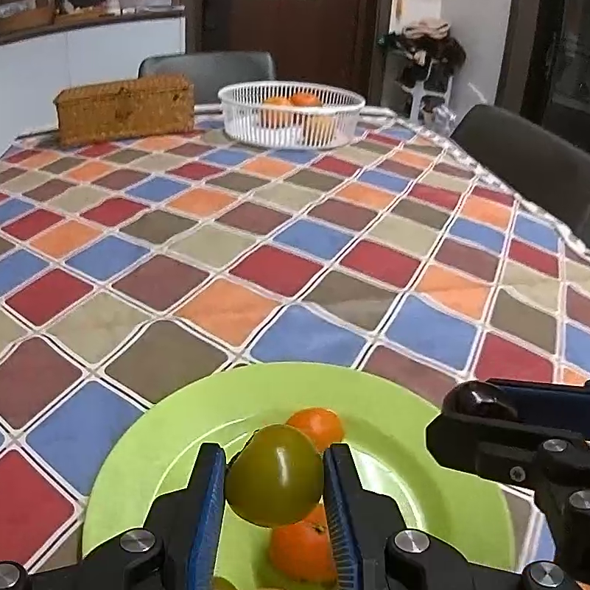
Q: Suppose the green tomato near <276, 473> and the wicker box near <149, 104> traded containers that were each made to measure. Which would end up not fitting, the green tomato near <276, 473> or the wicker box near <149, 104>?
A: the wicker box
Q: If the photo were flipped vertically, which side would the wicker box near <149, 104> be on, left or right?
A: left
